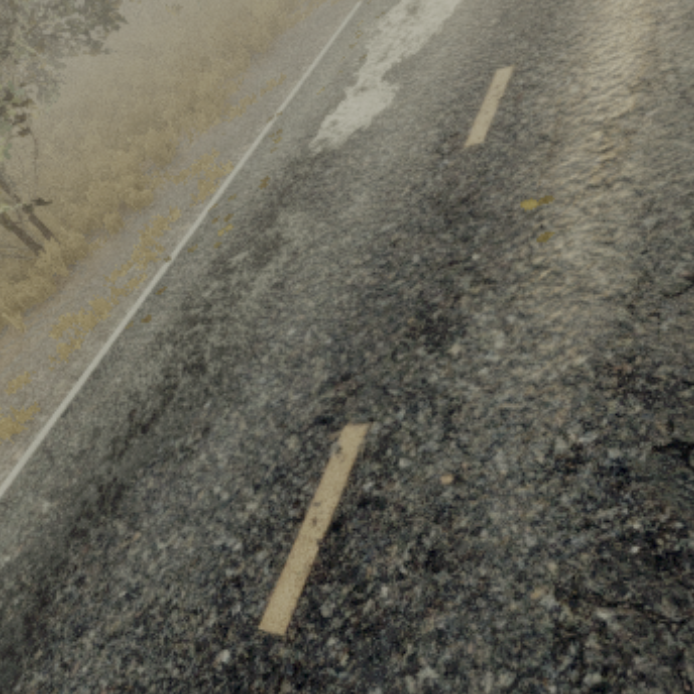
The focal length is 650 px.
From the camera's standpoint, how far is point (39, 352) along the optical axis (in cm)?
802

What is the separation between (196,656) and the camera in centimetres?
336

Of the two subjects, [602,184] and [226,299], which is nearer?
[602,184]

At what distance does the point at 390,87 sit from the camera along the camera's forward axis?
8753 mm

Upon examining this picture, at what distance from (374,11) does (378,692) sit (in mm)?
11490

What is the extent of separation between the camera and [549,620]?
2.92 meters

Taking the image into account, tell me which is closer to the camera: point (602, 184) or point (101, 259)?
point (602, 184)

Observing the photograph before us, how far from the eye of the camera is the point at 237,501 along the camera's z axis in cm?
420

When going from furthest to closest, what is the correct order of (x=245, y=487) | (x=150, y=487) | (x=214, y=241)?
(x=214, y=241) → (x=150, y=487) → (x=245, y=487)

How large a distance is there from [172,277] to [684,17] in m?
5.46

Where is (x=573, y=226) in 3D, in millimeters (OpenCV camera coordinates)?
(1561, -802, 5087)

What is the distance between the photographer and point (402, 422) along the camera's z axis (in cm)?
419

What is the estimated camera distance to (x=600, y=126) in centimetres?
599

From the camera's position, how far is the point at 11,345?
8.57 m

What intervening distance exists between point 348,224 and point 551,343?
9.24 ft

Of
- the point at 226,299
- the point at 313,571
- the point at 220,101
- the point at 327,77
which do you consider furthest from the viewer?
the point at 220,101

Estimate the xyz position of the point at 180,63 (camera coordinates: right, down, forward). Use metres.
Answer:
(-3.64, -5.91, 14.35)

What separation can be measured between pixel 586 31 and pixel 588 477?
564cm

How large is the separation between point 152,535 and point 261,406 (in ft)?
4.18

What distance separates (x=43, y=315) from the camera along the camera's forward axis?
29.1 ft

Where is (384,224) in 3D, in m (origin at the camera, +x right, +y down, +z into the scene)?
(0.29, -1.06, 6.20)

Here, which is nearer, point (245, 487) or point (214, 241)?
point (245, 487)

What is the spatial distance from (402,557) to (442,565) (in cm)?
23
